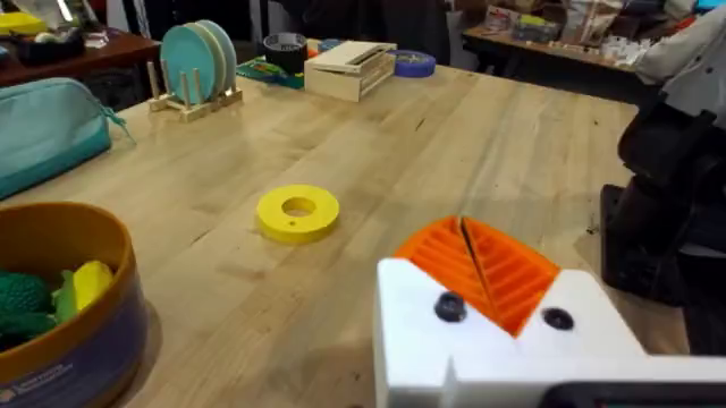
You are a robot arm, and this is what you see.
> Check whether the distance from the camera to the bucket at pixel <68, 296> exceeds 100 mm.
Yes
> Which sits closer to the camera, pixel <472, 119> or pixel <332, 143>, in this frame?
Pixel <332, 143>
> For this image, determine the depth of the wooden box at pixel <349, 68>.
719 mm
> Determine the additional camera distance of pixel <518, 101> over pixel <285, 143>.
184 mm
